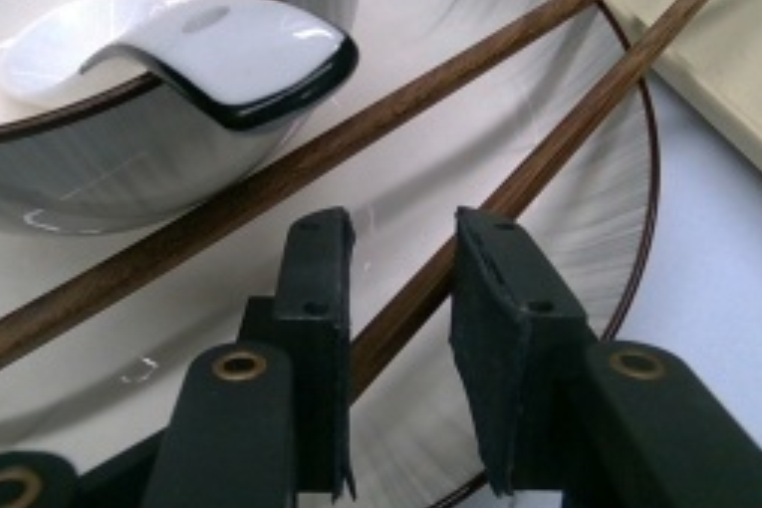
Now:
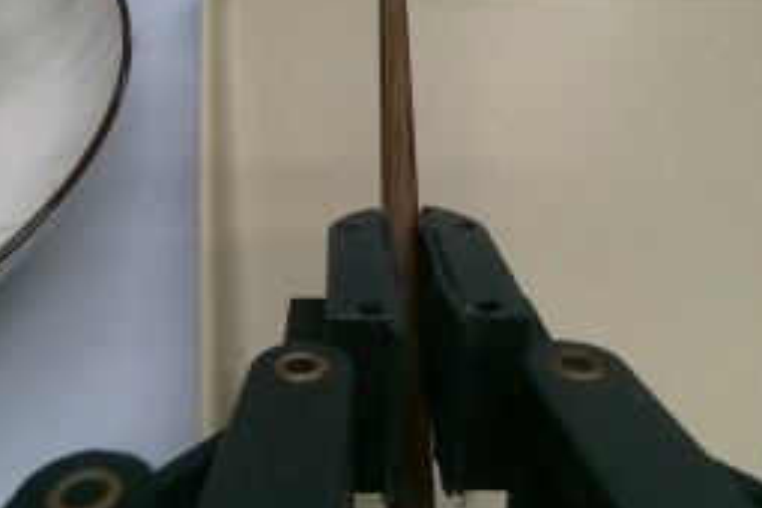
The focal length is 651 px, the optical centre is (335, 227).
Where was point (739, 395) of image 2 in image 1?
out of view
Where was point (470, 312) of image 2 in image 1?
on the gripper
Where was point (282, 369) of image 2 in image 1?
on the gripper
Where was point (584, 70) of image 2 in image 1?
out of view
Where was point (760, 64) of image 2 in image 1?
out of view
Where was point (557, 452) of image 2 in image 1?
on the gripper
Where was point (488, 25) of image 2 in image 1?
out of view
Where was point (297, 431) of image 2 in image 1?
on the gripper
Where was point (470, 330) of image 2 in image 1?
on the gripper
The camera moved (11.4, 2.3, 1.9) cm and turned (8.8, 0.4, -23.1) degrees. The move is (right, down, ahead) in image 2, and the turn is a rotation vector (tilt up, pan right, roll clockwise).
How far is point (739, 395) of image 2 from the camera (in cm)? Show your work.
Same point in image 1: out of view, so can't triangulate
Depth by eye ≈ 13.9 cm
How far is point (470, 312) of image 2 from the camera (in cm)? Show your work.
Same point in image 1: it moves with the camera, so can't triangulate
Depth by eye ≈ 7.6 cm
